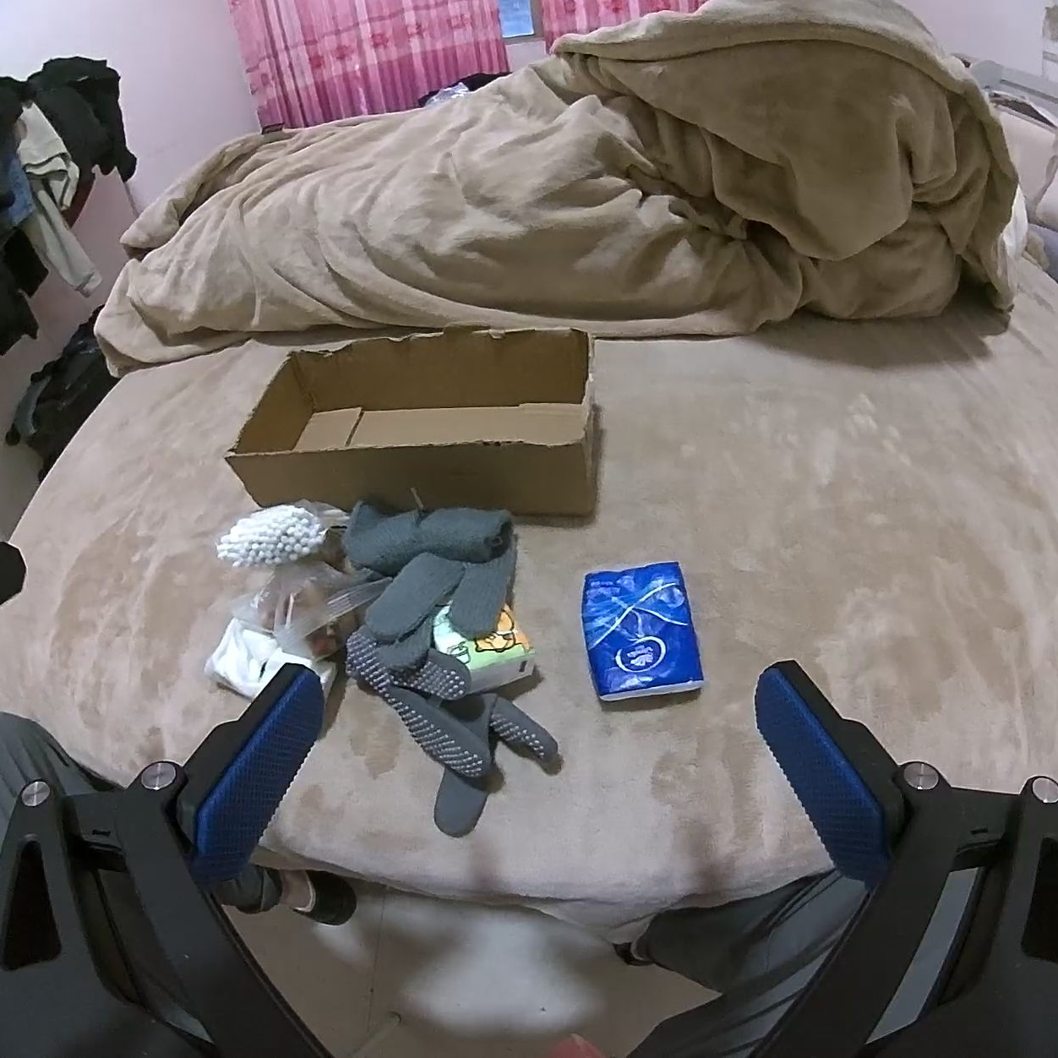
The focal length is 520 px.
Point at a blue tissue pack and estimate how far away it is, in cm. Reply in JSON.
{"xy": [635, 613], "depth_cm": 27.1}
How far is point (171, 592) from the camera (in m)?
0.329
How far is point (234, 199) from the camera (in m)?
0.497
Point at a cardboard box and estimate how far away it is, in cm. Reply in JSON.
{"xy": [480, 418], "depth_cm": 40.4}
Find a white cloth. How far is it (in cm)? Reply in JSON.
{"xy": [245, 659], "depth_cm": 26.3}
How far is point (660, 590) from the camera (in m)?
0.277
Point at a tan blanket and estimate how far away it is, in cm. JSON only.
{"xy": [761, 155], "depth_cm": 33.4}
